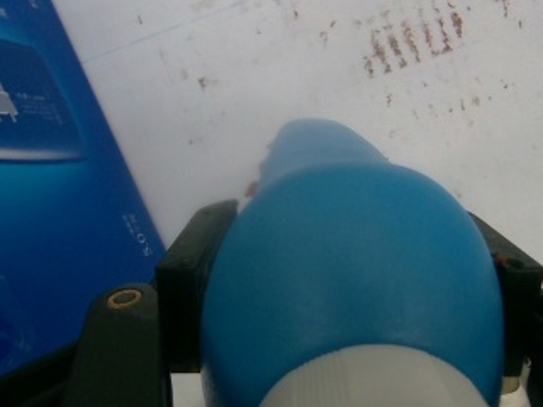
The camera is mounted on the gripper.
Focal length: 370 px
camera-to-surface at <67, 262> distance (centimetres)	19
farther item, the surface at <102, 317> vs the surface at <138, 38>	surface at <138, 38>
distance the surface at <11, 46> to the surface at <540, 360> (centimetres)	26
